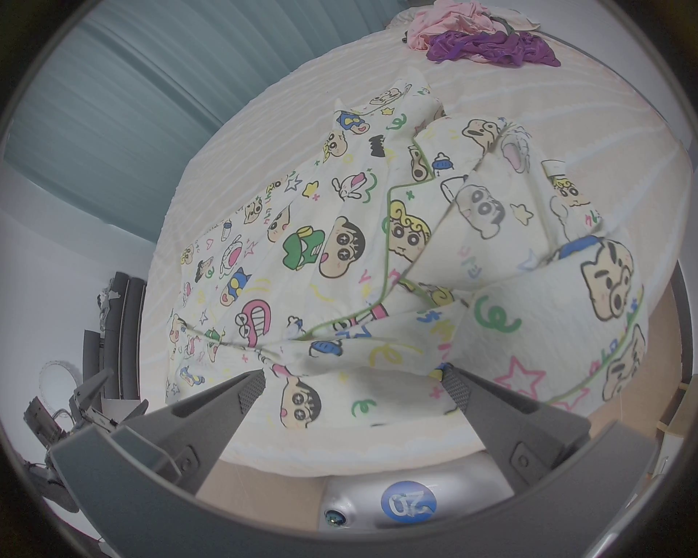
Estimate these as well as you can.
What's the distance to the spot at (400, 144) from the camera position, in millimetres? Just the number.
145
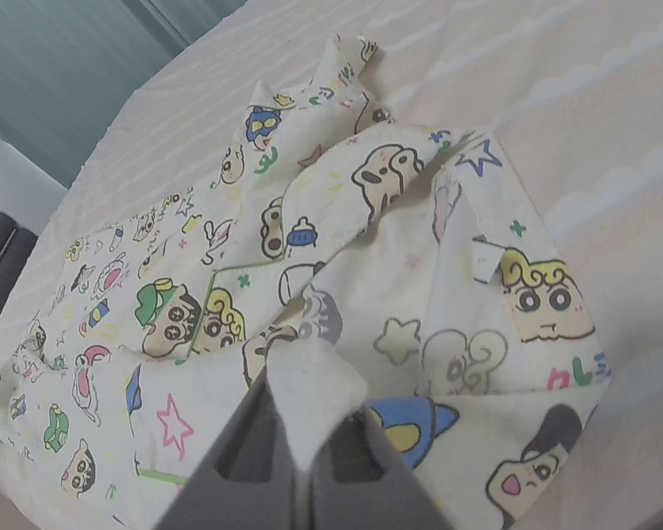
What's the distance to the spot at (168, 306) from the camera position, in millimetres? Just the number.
218
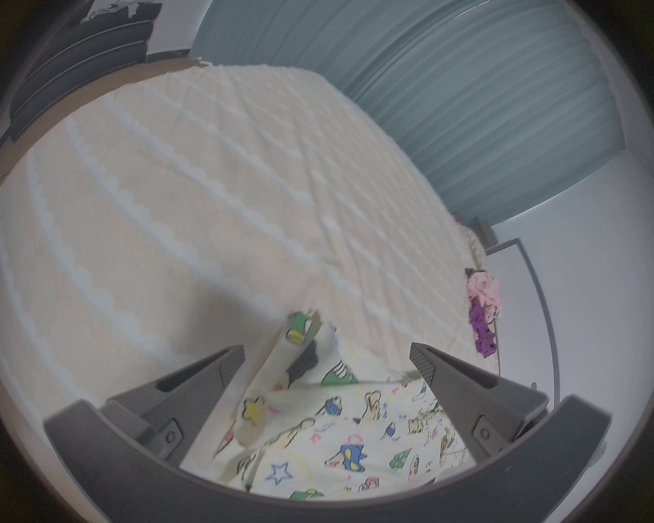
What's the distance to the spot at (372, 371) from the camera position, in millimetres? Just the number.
178
